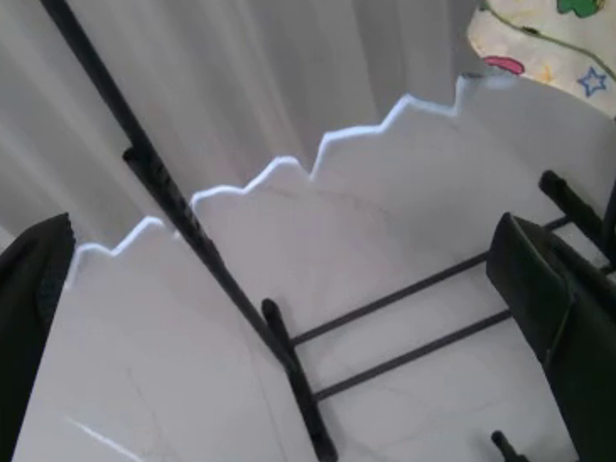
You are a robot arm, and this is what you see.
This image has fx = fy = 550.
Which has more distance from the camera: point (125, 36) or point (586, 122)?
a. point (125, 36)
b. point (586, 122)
b
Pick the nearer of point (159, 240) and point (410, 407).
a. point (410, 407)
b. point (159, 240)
a
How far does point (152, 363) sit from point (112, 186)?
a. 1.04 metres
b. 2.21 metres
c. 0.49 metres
c
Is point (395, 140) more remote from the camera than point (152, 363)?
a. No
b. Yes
b
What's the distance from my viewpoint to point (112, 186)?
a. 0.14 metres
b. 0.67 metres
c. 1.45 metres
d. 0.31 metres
c
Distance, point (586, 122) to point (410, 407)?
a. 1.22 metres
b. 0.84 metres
b
